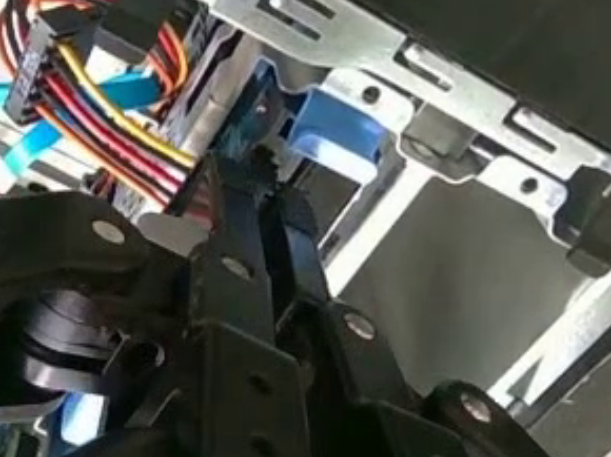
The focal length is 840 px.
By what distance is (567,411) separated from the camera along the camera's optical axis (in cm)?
17.2

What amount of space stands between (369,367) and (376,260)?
0.193m

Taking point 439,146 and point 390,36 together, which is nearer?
point 390,36

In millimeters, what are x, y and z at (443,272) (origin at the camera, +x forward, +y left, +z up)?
(261, -41, -14)

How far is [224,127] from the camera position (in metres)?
0.170

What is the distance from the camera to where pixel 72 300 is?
10.1 centimetres

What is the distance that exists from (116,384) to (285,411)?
0.027 meters

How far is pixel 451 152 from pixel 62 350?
9.1cm

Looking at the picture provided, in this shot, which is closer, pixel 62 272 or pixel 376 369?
pixel 62 272

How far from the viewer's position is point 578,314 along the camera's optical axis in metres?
0.169

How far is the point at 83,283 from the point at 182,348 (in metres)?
0.015

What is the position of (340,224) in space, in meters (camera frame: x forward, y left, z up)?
(0.173, -0.007, 0.001)

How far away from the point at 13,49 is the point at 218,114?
43 millimetres

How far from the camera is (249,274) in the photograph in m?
0.121

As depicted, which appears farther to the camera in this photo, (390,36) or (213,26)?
(213,26)

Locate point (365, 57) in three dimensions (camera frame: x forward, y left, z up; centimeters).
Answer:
(13.8, -0.9, 2.7)

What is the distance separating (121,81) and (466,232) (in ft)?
0.370

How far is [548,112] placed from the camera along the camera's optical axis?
0.458ft

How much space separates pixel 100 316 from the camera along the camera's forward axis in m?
0.104

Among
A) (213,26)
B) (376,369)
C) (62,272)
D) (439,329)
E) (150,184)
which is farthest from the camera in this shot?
(439,329)

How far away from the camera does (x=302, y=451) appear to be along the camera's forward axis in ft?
0.278

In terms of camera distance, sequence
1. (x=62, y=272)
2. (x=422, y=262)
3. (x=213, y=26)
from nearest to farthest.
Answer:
(x=62, y=272)
(x=213, y=26)
(x=422, y=262)

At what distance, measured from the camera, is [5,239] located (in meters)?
0.096
